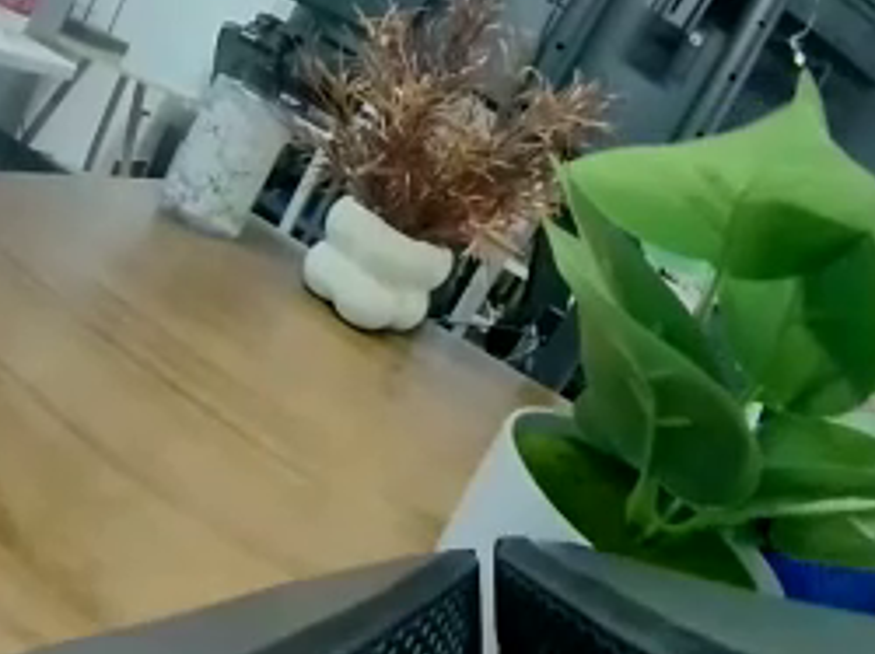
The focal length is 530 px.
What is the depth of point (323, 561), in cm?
17.0
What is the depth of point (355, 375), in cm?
32.2
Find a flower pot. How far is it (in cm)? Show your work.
Location: (379, 274)
Opposite edges: (319, 244), (430, 303)
Apparent size = sqrt((430 - 319)^2 + (303 - 244)^2) = 126 px
Physical size ≈ 10.0 cm
Depth = focal length * physical size / apparent size = 530 * 10.0 / 126 = 42.1 cm
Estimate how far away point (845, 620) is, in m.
0.064
